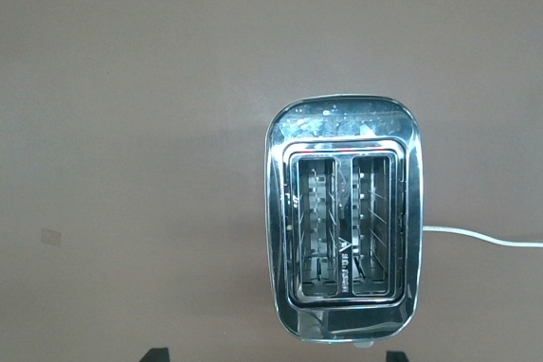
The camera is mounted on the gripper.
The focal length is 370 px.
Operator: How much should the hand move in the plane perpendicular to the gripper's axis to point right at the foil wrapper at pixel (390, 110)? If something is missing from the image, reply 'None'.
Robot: None
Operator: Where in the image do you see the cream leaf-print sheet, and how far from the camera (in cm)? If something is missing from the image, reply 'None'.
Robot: None
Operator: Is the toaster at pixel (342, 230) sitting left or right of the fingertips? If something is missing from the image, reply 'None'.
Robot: right
